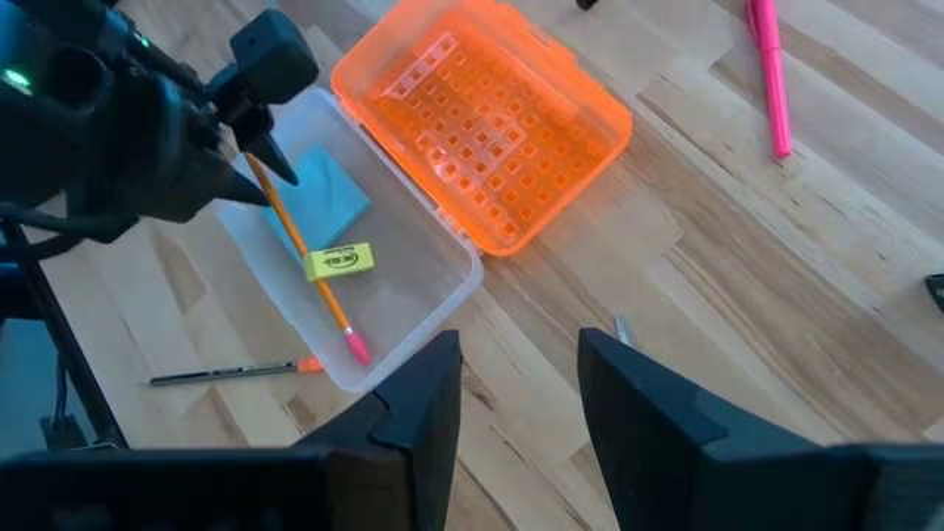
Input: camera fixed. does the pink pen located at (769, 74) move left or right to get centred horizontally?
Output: left
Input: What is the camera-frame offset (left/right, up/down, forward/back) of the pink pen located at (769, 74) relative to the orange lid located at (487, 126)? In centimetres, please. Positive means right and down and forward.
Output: 19, -2, -5
